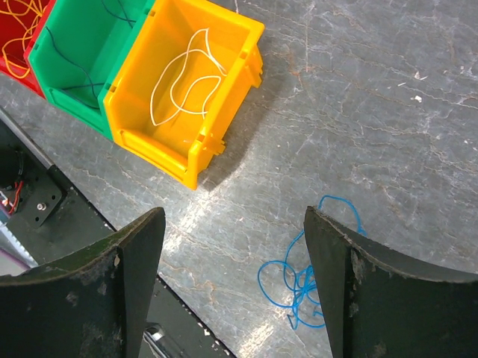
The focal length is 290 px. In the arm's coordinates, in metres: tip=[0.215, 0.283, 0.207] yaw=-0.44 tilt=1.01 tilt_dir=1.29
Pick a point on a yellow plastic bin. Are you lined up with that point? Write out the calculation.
Yellow plastic bin: at (180, 145)
Going straight down, the gripper lands at: (275, 212)
Error right in the image ~ -0.114 m
Error up in the image ~ 0.082 m
Image right, in the arm's axes = (cos(yaw), sin(yaw)) = (cos(-0.44), sin(-0.44)) = (0.905, -0.426)
Image up, in the arm's axes = (-sin(yaw), cos(yaw)) = (0.426, 0.905)
Move = error right * image right + error up * image up = -0.114 * (0.905, -0.426) + 0.082 * (0.426, 0.905) = (-0.068, 0.123) m
Target = tip + move = (0.215, 0.283) + (-0.068, 0.123) = (0.147, 0.406) m
Distance to move = sqrt((-0.068)**2 + 0.123**2) = 0.141 m
Lined up (within 0.02 m)? 0.141 >= 0.02, so no
